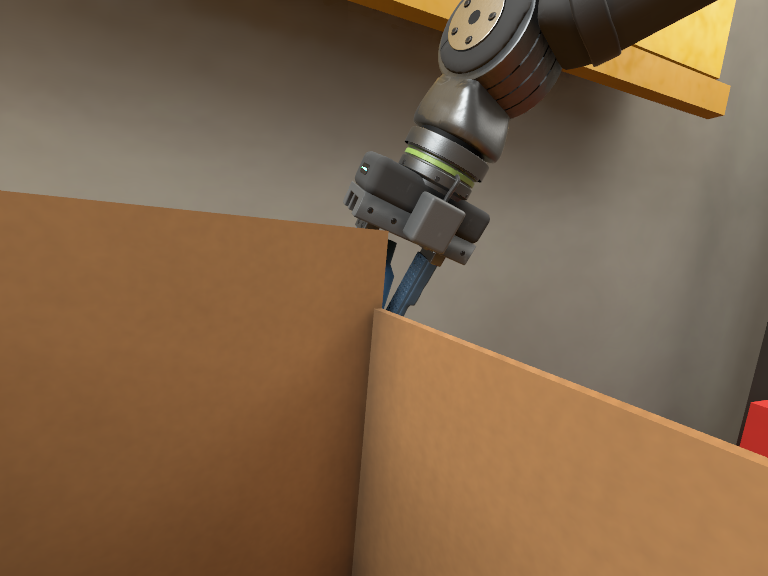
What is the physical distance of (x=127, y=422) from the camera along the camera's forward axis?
0.151m

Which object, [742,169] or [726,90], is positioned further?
[742,169]

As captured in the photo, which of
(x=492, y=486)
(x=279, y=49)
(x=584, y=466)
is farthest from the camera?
(x=279, y=49)

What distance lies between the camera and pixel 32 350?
0.130m

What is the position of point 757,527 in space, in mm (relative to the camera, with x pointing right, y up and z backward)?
(89, -57, -80)

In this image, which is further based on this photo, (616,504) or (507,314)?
(507,314)

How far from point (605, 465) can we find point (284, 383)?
0.497ft

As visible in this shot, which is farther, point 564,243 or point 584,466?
point 564,243

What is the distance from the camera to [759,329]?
1.089 metres

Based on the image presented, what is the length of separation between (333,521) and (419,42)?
26.92 inches

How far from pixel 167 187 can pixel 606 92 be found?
2.871 feet

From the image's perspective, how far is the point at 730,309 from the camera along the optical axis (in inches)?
40.03

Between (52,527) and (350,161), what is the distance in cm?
54.1

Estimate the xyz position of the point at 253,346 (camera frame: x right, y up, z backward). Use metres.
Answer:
(-0.069, -0.031, -0.178)

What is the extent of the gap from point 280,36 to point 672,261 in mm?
1041

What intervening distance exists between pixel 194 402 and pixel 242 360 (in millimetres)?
29

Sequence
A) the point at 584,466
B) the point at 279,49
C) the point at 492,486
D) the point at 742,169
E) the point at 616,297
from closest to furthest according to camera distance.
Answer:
1. the point at 584,466
2. the point at 492,486
3. the point at 279,49
4. the point at 616,297
5. the point at 742,169

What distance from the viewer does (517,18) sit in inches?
8.07

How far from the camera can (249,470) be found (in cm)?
18.8

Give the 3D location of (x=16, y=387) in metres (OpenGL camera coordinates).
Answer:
(-0.140, -0.038, -0.129)

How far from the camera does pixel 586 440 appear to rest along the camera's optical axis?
0.112 m

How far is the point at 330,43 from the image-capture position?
0.534 m

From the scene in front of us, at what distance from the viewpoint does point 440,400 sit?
6.62 inches
